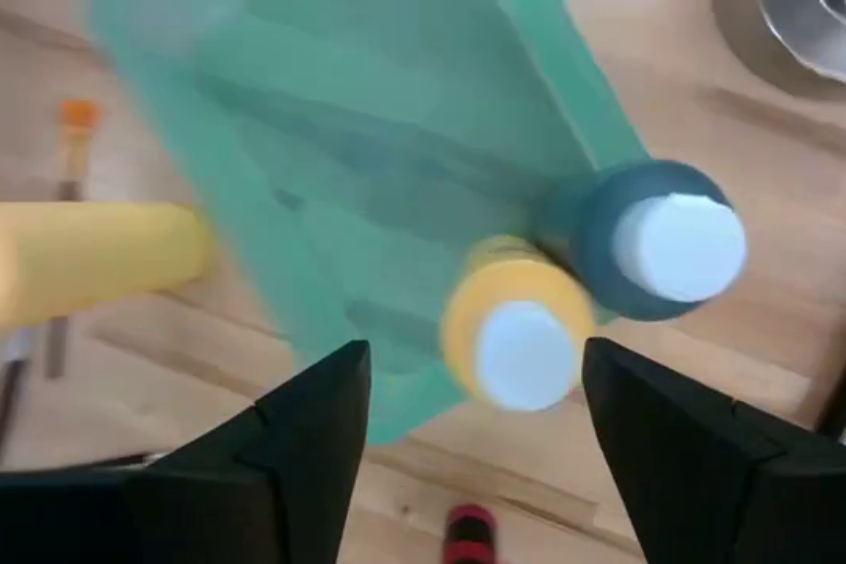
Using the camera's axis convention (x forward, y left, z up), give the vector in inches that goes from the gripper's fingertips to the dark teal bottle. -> 0.7, -1.7, 1.0
